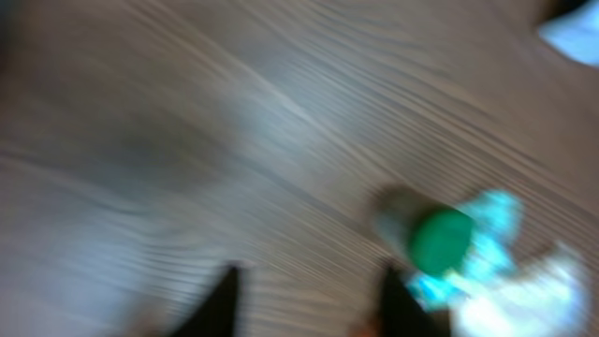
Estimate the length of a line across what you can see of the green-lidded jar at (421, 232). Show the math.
Actual span ~ 6.0 cm
Opposite edges: (409, 259), (436, 200)
Span in the image = sqrt((436 - 409)**2 + (259 - 200)**2) = 65 px
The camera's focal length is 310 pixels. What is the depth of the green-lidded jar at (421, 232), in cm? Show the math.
Distance from the camera = focal length * actual span / span in the image = 310 * 6.0 / 65 = 28.6 cm
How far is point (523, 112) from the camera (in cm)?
36.7
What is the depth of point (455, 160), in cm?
35.5
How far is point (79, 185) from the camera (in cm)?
26.0
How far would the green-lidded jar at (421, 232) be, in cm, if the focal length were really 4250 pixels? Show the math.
Distance from the camera = focal length * actual span / span in the image = 4250 * 6.0 / 65 = 392.3 cm
